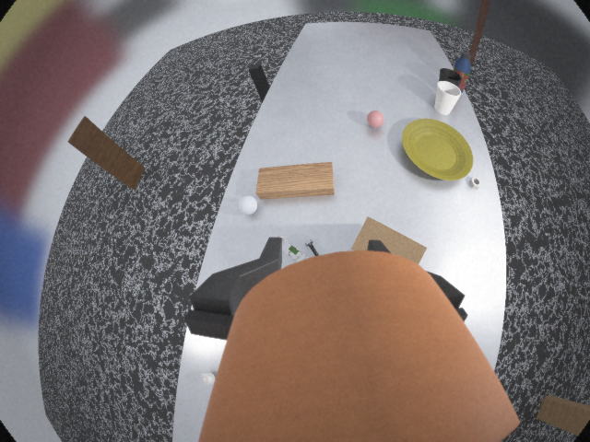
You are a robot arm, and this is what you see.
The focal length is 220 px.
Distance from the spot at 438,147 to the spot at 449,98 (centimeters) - 15 cm
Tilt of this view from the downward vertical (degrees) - 24°
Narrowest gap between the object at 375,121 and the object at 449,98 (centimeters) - 18 cm
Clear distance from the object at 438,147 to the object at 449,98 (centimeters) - 6 cm
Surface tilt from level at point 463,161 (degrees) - 29°
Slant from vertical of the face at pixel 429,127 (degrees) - 61°
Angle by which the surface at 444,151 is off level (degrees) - 0°
